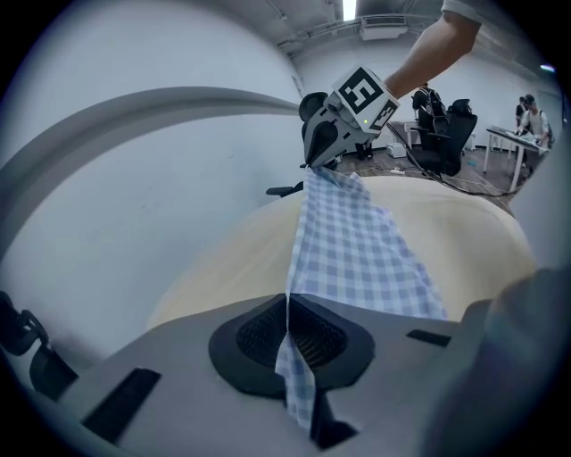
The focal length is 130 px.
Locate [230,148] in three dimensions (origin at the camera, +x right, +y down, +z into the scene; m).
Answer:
(-0.429, -0.604, 0.903)

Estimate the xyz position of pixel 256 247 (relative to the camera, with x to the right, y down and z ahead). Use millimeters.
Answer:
(-75, 50, 328)

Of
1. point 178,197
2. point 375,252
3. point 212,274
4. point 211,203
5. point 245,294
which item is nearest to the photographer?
point 375,252

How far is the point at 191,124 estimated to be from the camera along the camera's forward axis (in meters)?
0.62

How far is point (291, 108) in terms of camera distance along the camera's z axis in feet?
6.37

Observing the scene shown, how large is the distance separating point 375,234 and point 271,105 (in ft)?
6.86

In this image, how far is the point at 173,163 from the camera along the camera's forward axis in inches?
21.87

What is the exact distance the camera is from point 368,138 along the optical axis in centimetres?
17.6

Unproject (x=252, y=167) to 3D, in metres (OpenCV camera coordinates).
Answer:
(-0.303, -0.526, 1.102)

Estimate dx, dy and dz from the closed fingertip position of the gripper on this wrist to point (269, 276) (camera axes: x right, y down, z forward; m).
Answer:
(-0.039, 0.038, 0.133)

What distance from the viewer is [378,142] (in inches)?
103.18

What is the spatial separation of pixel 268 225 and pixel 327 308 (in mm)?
326

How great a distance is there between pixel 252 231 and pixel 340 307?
0.35 metres

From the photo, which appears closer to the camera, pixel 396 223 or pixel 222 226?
pixel 396 223

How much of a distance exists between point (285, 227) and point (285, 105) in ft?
7.65

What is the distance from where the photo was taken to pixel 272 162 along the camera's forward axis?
4.533ft

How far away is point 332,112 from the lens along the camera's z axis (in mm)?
182

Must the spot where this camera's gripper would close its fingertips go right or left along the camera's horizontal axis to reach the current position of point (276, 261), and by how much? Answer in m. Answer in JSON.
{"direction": "left", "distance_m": 0.030}

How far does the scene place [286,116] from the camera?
1835 mm

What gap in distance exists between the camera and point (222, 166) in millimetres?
842

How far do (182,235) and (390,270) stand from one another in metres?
0.82

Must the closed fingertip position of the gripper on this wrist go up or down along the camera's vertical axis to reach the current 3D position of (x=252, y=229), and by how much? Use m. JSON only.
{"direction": "up", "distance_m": 0.046}

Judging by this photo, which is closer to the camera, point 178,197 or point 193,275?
point 193,275

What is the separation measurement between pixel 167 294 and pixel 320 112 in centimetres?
60.5

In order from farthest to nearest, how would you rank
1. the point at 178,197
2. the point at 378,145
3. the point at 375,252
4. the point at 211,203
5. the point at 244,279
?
the point at 378,145
the point at 211,203
the point at 178,197
the point at 244,279
the point at 375,252

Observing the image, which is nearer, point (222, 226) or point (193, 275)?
point (193, 275)

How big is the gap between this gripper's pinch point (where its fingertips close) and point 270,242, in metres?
0.22
